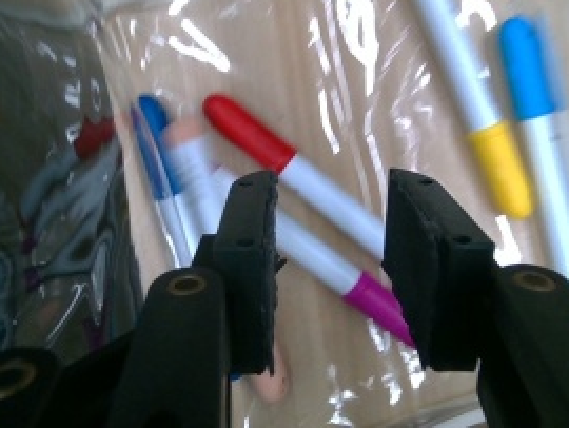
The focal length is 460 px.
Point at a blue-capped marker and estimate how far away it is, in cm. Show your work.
Pixel: (536, 106)
Endpoints: (530, 160), (562, 153)
Size in the image = sqrt((562 - 530)**2 + (160 - 153)**2) = 33 px
Physical size ~ 1.4 cm
Depth = focal length * physical size / size in the image = 460 * 1.4 / 33 = 19.5 cm
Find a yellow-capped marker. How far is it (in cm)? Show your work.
Pixel: (492, 142)
Endpoints: (451, 87), (486, 72)
Size in the image = sqrt((486 - 451)**2 + (87 - 72)**2) = 38 px
Physical size ~ 1.7 cm
Depth = focal length * physical size / size in the image = 460 * 1.7 / 38 = 20.6 cm
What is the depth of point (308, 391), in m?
0.22
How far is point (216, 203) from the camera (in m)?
0.20
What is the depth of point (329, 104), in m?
0.22
